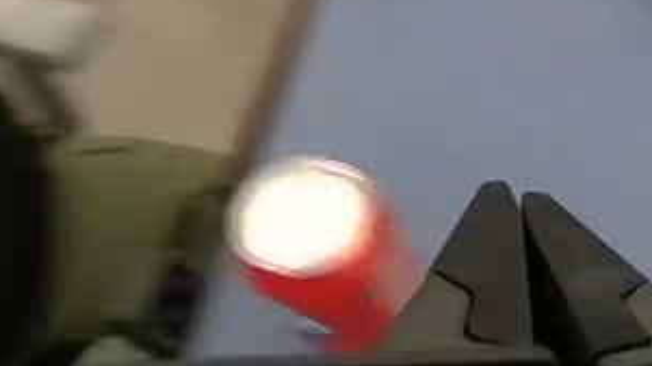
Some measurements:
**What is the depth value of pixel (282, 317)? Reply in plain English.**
By my estimate, pixel (282, 317) is 0.416 m from the camera.

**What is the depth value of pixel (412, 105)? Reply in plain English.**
By my estimate, pixel (412, 105) is 0.476 m from the camera.

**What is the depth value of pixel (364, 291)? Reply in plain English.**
By my estimate, pixel (364, 291) is 0.299 m from the camera.

